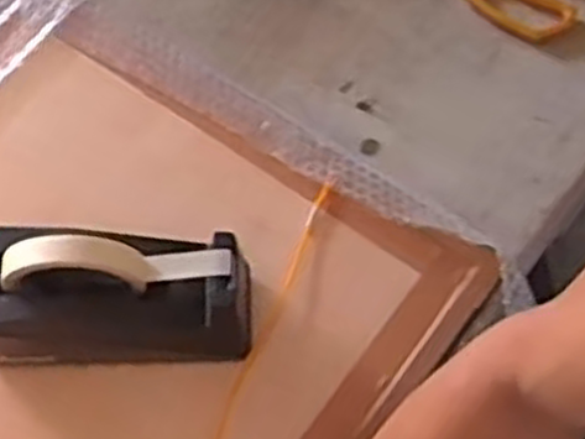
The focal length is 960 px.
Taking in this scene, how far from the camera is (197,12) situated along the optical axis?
2.851ft

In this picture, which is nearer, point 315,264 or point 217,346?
point 217,346

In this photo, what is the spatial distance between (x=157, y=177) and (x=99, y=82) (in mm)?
99

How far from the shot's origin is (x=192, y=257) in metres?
0.652

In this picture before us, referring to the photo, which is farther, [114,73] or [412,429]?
[114,73]

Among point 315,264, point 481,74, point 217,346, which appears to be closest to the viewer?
point 217,346

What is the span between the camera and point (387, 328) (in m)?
0.731

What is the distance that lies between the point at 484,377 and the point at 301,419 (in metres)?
0.260

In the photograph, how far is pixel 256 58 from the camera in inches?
33.12

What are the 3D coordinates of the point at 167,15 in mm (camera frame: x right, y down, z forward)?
(-113, -184, 861)

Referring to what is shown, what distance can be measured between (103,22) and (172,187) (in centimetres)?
17.3

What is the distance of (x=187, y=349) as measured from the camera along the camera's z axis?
26.91 inches

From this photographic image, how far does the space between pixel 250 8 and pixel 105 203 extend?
0.228 metres

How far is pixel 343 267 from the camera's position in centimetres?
75.7

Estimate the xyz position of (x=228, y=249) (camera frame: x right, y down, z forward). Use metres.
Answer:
(-0.044, 0.020, 0.654)

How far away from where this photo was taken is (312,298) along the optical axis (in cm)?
75.5

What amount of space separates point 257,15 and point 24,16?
0.209m

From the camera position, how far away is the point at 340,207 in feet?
2.494

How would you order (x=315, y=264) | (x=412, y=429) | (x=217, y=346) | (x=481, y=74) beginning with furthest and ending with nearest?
(x=481, y=74)
(x=315, y=264)
(x=217, y=346)
(x=412, y=429)

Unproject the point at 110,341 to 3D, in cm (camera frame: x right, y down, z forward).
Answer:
(-12.9, 8.7, 67.2)

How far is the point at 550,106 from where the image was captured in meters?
0.828

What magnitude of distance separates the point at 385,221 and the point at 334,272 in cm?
5.6
